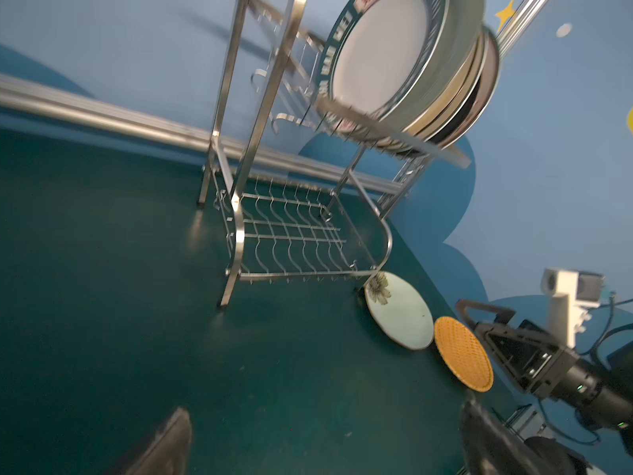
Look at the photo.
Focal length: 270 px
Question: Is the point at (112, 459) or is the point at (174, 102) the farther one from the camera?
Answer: The point at (174, 102) is further.

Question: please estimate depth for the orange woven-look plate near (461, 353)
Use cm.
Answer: About 61.2 centimetres from the camera.

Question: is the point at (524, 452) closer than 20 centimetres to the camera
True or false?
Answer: True.

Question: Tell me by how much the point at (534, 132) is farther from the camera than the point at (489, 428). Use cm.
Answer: 58.7 centimetres.

